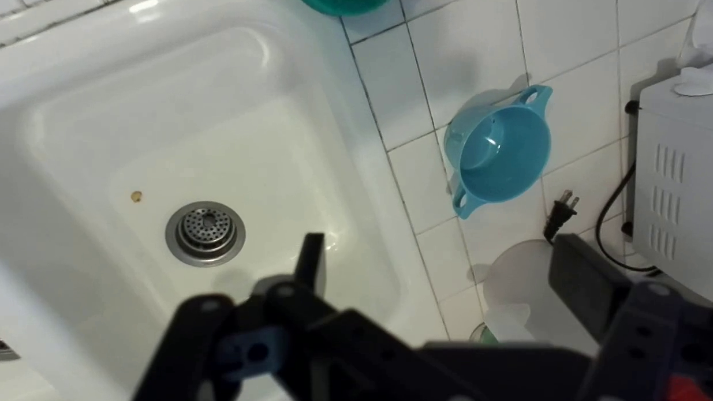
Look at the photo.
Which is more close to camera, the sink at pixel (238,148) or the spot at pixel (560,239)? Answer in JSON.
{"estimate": "spot at pixel (560,239)"}

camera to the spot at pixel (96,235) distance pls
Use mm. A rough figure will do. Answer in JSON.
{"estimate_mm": 581}

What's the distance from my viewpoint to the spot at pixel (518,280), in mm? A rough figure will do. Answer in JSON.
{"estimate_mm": 504}

